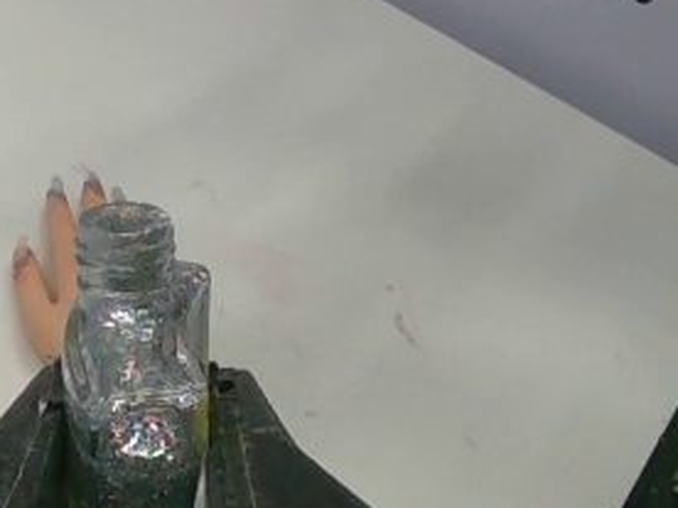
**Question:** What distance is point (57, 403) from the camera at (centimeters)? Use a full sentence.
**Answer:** From the viewpoint of this photo, point (57, 403) is 12.5cm away.

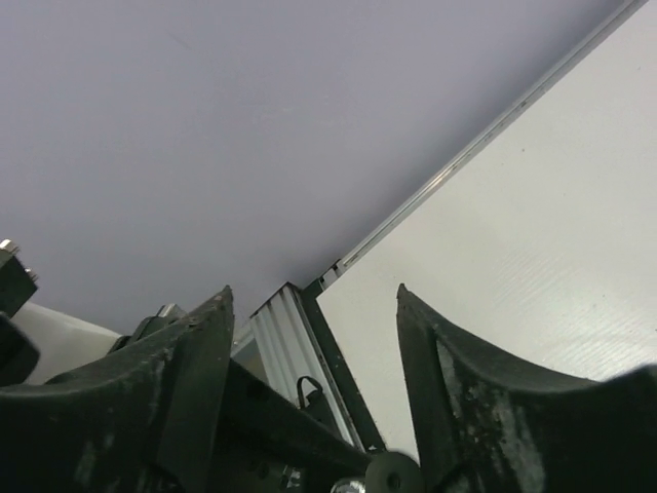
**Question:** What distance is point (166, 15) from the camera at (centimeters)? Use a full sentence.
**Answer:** From the viewpoint of this photo, point (166, 15) is 37.8cm away.

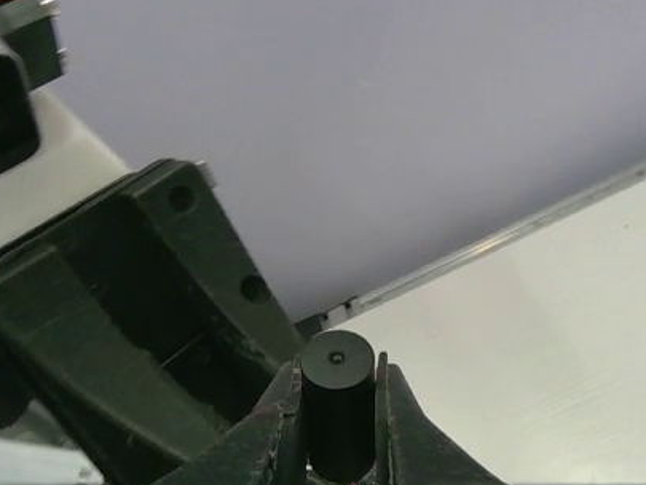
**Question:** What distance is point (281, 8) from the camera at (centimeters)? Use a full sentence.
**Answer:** From the viewpoint of this photo, point (281, 8) is 53.1cm away.

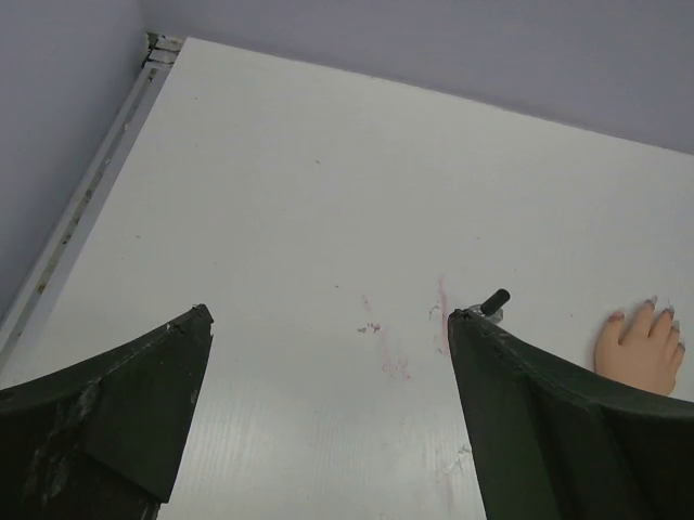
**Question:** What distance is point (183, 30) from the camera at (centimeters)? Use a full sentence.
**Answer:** From the viewpoint of this photo, point (183, 30) is 64.0cm away.

